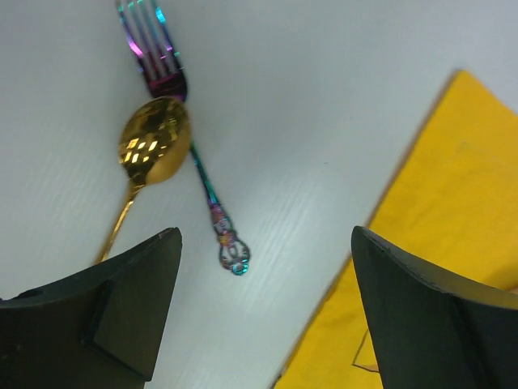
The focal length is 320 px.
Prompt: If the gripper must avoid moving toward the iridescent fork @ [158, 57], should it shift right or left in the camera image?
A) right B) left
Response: A)

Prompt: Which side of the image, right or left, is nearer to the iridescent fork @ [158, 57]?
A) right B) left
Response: B)

